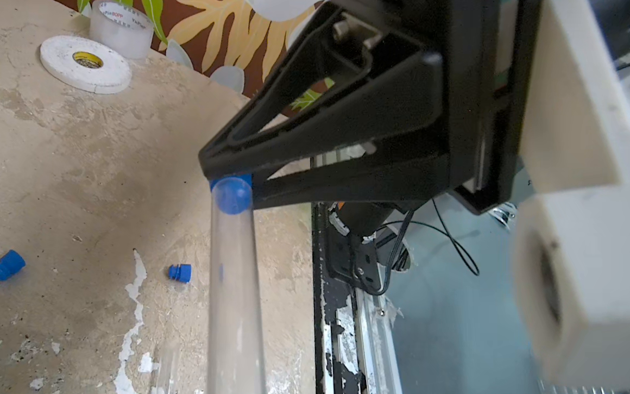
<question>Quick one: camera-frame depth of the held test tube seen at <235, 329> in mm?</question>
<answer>86 millimeters.</answer>
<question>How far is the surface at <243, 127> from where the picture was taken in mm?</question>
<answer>137 millimeters.</answer>
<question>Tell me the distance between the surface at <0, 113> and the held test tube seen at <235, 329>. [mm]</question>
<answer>428 millimeters.</answer>
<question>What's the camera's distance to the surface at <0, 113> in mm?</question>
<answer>342 millimeters.</answer>
